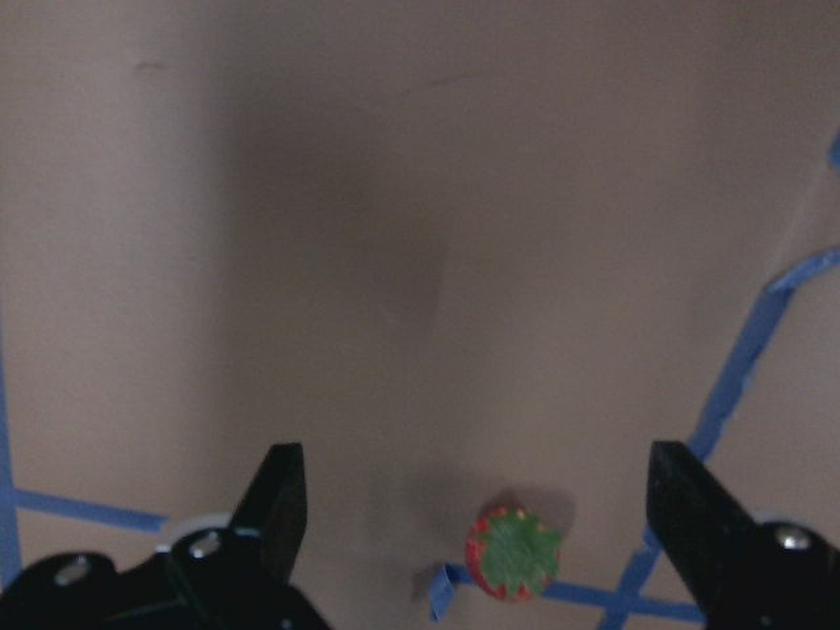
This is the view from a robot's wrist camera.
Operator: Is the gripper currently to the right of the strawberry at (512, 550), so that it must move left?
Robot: No.
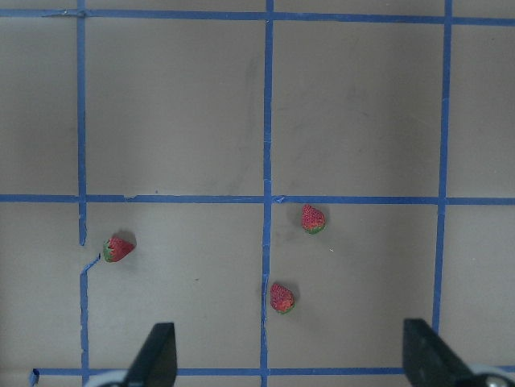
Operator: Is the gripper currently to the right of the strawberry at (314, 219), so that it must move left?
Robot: No.
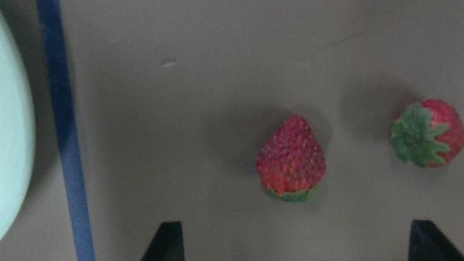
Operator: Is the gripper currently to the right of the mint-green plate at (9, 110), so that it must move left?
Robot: Yes.
